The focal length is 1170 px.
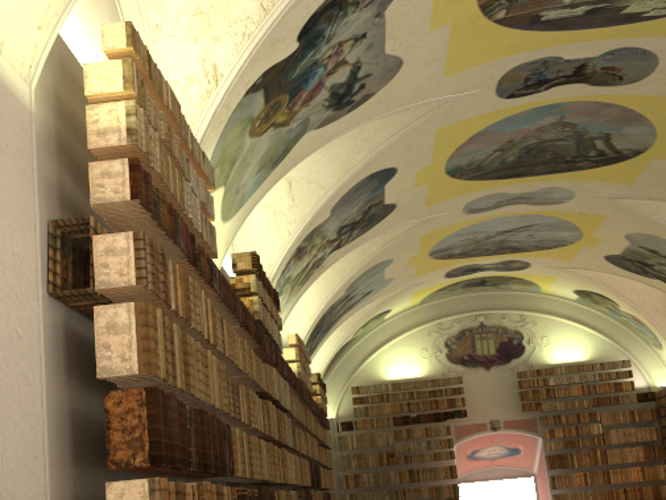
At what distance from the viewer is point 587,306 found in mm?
36843

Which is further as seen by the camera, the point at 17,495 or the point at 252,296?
the point at 252,296

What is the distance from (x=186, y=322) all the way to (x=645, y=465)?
96.4 ft

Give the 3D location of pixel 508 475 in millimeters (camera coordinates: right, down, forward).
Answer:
(5672, 7304, 38596)

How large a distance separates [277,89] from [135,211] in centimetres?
546

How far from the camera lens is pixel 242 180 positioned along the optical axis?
1419cm

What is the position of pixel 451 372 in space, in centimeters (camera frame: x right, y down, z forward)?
(367, 379, 3668)

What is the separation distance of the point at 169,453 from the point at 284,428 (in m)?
9.95

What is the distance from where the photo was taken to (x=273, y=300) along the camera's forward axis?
18132 mm

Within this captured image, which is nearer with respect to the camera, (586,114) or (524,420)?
(586,114)

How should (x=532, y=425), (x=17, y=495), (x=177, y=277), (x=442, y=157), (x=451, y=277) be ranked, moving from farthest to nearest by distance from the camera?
1. (x=532, y=425)
2. (x=451, y=277)
3. (x=442, y=157)
4. (x=177, y=277)
5. (x=17, y=495)

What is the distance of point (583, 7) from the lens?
1544cm

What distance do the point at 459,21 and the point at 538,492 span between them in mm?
26361

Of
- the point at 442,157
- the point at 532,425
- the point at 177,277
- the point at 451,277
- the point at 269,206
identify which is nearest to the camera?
the point at 177,277

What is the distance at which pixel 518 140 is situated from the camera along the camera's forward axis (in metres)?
21.2

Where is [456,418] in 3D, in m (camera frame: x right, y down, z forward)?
(3.73, 5.08, 35.76)

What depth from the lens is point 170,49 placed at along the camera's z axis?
11.5m

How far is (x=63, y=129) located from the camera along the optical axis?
328 inches

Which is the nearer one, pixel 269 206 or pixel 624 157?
pixel 269 206

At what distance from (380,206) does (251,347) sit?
25.0 ft

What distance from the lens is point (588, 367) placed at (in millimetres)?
35705

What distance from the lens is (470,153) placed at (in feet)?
69.8

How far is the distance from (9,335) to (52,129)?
2.15 meters
